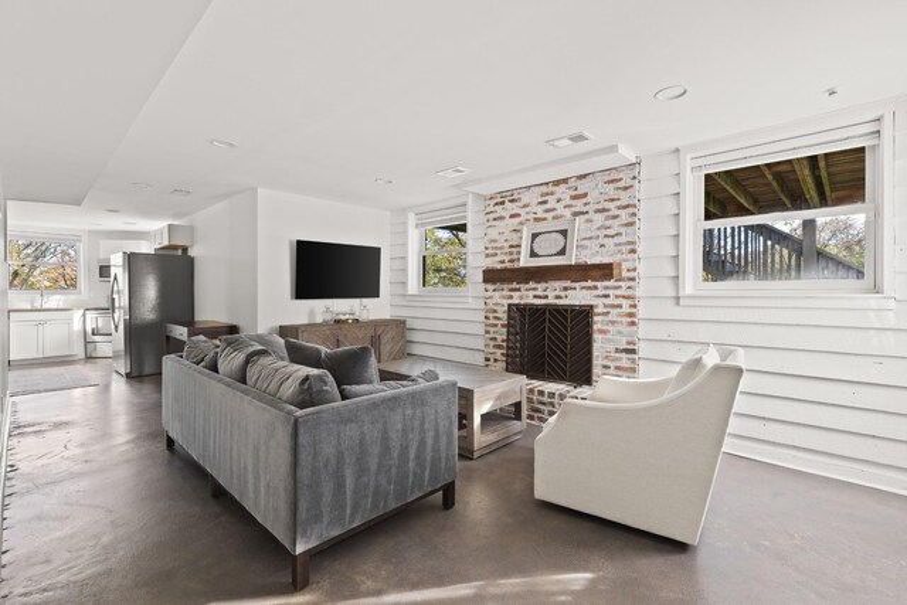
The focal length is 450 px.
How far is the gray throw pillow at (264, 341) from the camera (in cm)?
321.0
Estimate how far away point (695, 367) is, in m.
2.334
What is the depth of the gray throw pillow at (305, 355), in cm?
278.1
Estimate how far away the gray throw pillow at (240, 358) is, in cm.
263.7
